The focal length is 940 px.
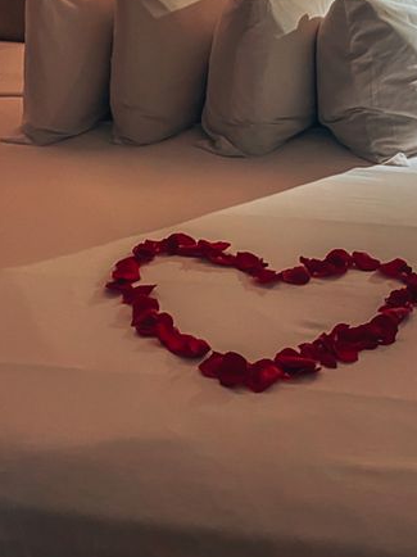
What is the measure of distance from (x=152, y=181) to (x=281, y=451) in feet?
2.63

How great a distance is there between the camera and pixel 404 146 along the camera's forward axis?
1.84 m

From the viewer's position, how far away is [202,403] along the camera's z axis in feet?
3.70

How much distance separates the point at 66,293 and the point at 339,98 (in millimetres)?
753

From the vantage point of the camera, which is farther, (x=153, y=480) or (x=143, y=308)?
(x=143, y=308)

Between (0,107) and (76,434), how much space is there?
1.20 m

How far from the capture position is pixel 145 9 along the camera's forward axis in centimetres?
180

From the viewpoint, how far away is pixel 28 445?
3.51 ft

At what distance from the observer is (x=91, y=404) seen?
44.2 inches

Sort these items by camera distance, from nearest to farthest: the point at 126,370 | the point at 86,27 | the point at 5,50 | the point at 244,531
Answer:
the point at 244,531, the point at 126,370, the point at 86,27, the point at 5,50

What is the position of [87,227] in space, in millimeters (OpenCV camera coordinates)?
(-201, -85, 1559)

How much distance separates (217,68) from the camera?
1846 millimetres

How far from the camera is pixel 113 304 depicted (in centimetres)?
133

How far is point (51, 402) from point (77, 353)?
0.35 feet

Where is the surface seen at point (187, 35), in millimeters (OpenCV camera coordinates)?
(-41, -484, 1859)

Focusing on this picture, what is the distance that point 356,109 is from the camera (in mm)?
1824

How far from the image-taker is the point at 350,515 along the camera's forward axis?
1.01m

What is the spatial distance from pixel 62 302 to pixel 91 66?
2.37 feet

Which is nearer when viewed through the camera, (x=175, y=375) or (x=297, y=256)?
(x=175, y=375)

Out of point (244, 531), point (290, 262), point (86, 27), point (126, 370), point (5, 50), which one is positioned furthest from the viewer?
point (5, 50)

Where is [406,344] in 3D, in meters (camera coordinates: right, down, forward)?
(0.26, 0.09, 1.26)

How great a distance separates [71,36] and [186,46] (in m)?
0.23
